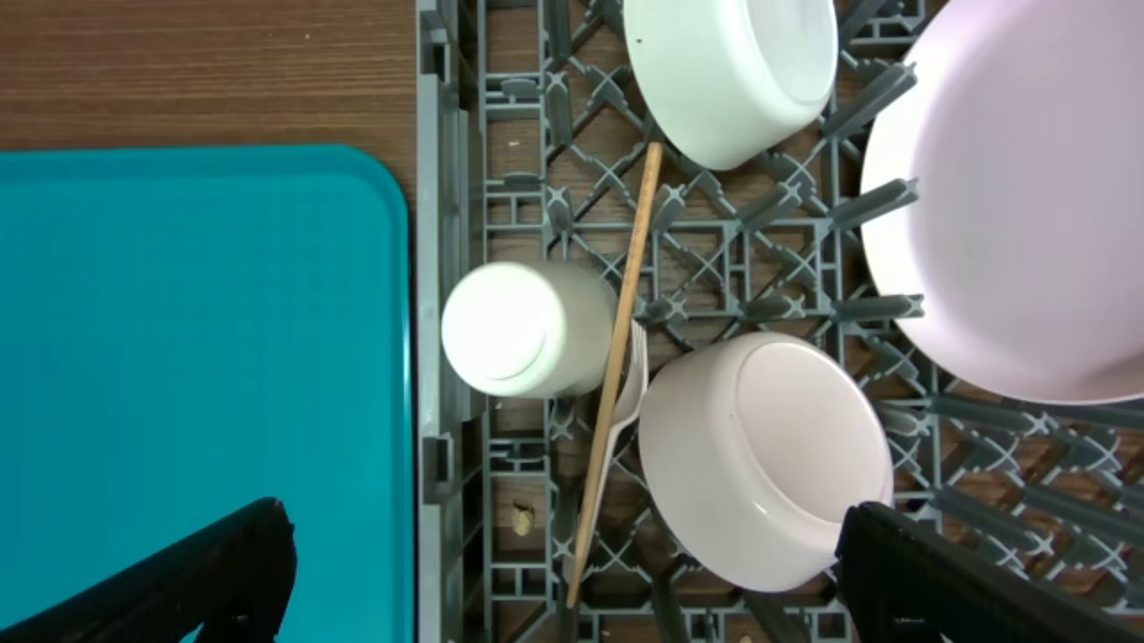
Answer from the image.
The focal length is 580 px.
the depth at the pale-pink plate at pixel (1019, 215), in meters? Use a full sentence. The distance between the lens and the pale-pink plate at pixel (1019, 215) is 0.253 m.
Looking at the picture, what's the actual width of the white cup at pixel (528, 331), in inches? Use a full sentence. Width-wise, the white cup at pixel (528, 331) comes in at 2.2 in.
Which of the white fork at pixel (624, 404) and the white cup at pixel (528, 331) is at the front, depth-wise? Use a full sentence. Between the white fork at pixel (624, 404) and the white cup at pixel (528, 331), the lens is nearest to the white cup.
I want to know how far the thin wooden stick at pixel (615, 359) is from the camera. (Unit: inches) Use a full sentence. From where the picture was taken, the thin wooden stick at pixel (615, 359) is about 11.3 in away.
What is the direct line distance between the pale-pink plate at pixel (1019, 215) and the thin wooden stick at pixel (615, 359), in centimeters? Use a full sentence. The thin wooden stick at pixel (615, 359) lies at a distance from the pale-pink plate at pixel (1019, 215) of about 19.1 cm.
